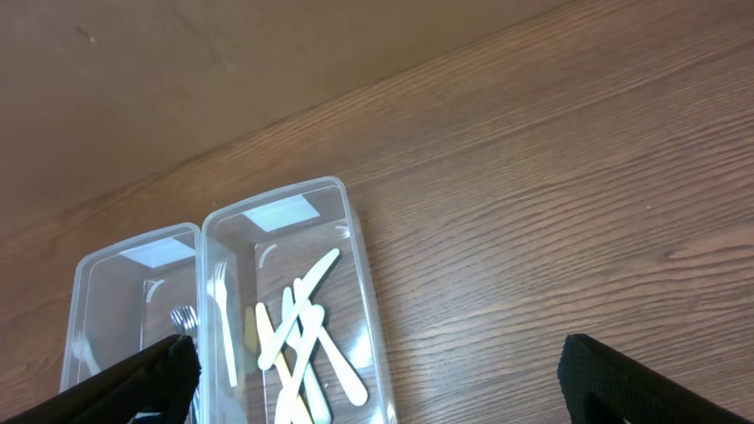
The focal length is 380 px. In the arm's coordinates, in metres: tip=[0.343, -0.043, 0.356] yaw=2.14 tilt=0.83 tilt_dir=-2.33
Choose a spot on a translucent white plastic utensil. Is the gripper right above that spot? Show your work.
Translucent white plastic utensil: pixel (355, 389)
Going straight down, the gripper lands at: (456, 356)
Gap right in the picture ≈ -0.114 m
Gap up in the picture ≈ -0.036 m
Picture right, in the arm's axes = (cos(yaw), sin(yaw)) = (cos(2.14), sin(2.14)) = (-0.539, 0.842)
Picture up, in the arm's axes = (-sin(yaw), cos(yaw)) = (-0.842, -0.539)
Move = gap right × picture right + gap up × picture up = -0.114 × (-0.539, 0.842) + (-0.036) × (-0.842, -0.539) = (0.092, -0.077) m
Target = tip + move = (0.343, -0.043) + (0.092, -0.077) = (0.435, -0.120) m
Length of the move = √(0.092² + (-0.077)²) = 0.120 m
Lined up (within 0.02 m)? 0.120 ≥ 0.02, so no
